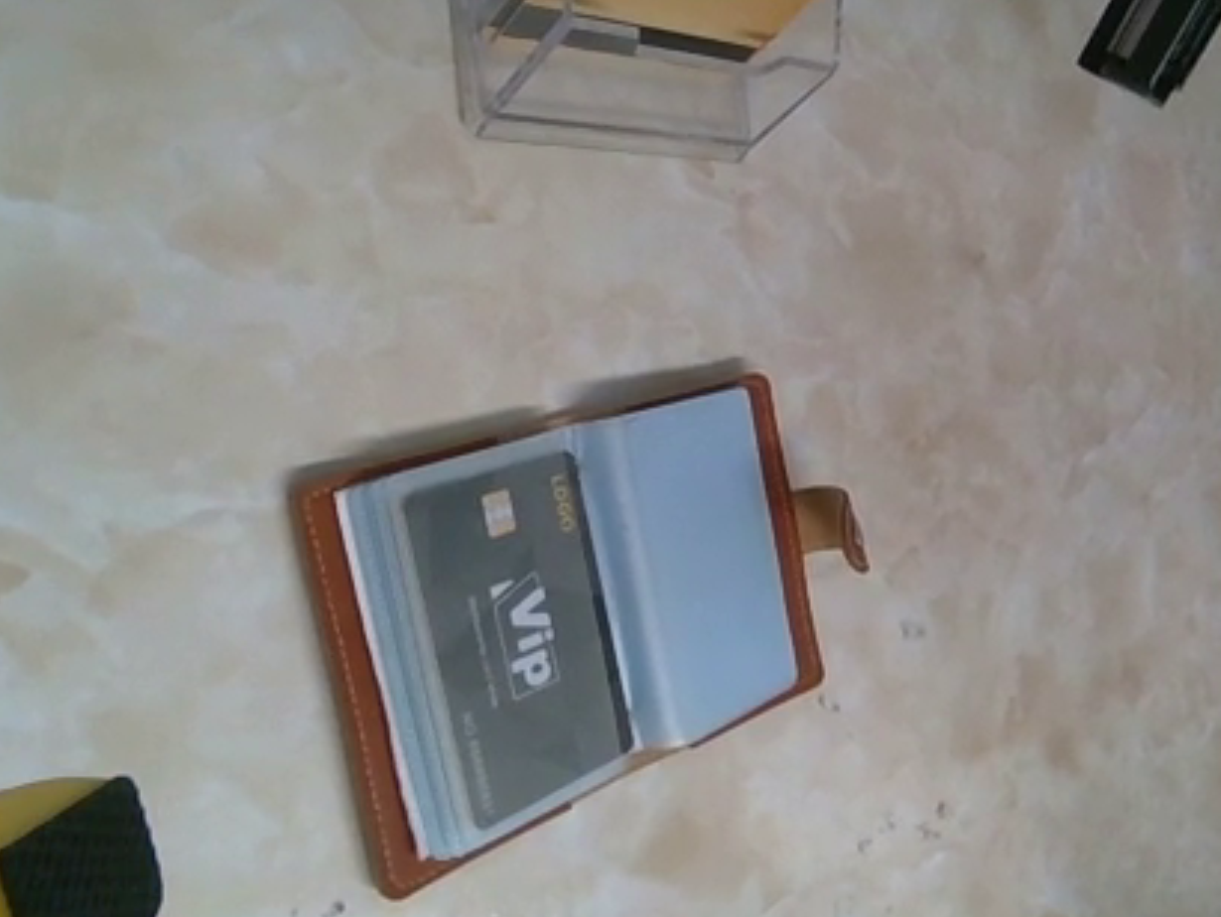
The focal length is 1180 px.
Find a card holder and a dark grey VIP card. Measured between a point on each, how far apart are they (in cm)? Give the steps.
Card holder: at (680, 573), depth ≈ 34.0 cm
Dark grey VIP card: at (501, 540), depth ≈ 30.0 cm
Offset across the image ≈ 4.7 cm
Depth offset = 34.0 - 30.0 = 4.0 cm
Distance = sqrt(offset across the image^2 + depth offset^2) = sqrt(4.7^2 + 4.0^2) = 6.2 cm
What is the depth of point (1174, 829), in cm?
56.6
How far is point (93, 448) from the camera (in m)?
0.246
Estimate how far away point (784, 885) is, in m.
0.380
